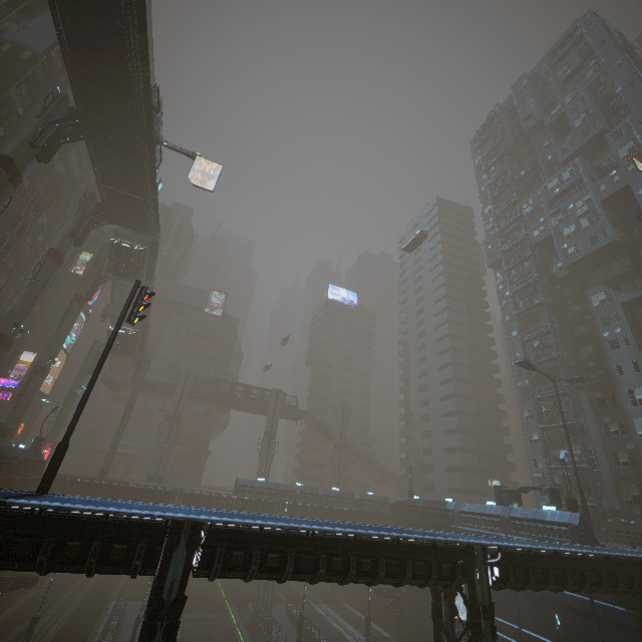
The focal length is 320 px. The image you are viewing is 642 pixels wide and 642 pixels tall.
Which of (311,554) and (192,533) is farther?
(311,554)

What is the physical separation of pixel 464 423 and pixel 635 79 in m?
53.6

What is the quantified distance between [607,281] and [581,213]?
9.19 m

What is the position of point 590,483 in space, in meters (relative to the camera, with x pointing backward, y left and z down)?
(-32.62, -27.37, 16.47)

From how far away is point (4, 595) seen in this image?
100 ft

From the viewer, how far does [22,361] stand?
66.9 m

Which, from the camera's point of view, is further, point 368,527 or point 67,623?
point 67,623

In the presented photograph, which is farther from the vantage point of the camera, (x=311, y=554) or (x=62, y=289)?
(x=62, y=289)

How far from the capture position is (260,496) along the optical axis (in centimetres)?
4344

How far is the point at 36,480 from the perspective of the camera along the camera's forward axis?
2986cm

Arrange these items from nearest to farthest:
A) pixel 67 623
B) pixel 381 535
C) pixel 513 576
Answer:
pixel 381 535
pixel 513 576
pixel 67 623

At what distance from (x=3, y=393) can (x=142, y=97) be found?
42.3 meters

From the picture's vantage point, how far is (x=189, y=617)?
125ft

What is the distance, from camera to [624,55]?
1783 inches

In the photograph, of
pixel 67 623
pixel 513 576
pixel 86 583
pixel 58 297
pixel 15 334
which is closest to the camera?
pixel 513 576

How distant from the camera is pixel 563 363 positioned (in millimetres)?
38750

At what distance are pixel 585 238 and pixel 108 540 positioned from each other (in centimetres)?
5218

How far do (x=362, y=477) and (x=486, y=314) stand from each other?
46153 mm

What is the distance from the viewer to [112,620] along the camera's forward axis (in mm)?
31922

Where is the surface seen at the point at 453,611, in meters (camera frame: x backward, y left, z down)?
(-16.53, -6.84, 14.96)

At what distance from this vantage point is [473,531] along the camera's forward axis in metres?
30.4

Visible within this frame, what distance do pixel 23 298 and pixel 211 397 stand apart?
35.0 m

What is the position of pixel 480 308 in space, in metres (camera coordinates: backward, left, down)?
(-71.25, -35.51, -2.78)
